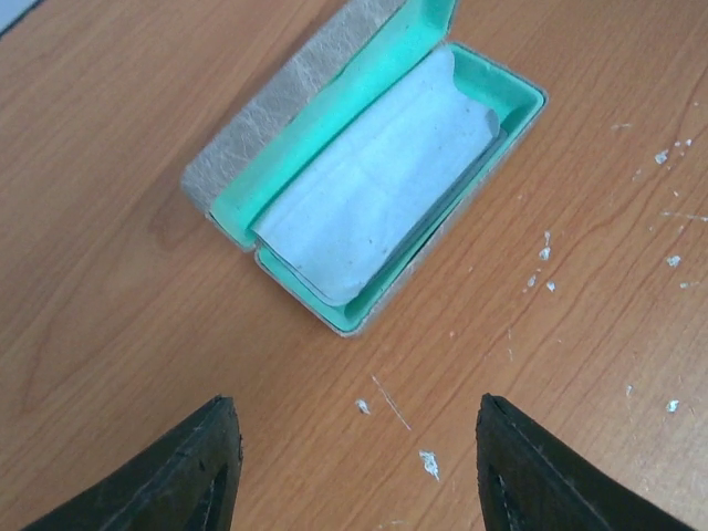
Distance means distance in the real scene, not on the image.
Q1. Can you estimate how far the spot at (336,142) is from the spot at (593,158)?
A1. Looks like 13.4 centimeters.

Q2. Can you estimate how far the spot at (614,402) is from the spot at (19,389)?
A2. Looks like 28.8 centimeters.

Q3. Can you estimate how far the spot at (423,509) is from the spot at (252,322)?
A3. Looks like 11.6 centimeters.

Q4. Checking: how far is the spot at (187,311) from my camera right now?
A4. 22.2 centimeters.

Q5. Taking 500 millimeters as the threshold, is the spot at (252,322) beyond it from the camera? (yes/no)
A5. no

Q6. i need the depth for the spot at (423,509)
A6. Its depth is about 18.5 centimeters.

